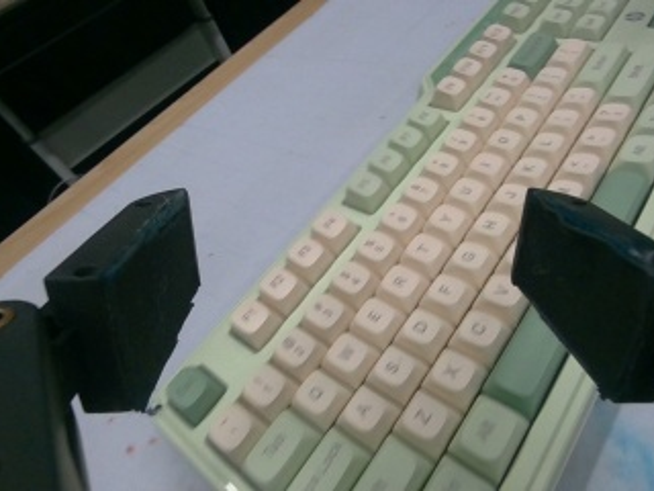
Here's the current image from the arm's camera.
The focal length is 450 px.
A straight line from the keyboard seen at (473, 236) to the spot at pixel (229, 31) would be 182.0 cm long.
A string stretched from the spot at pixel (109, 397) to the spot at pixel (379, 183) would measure 16.7 cm.
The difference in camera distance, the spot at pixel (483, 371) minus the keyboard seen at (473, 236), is -3.6 cm.
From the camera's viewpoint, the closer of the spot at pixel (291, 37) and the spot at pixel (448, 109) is the spot at pixel (448, 109).
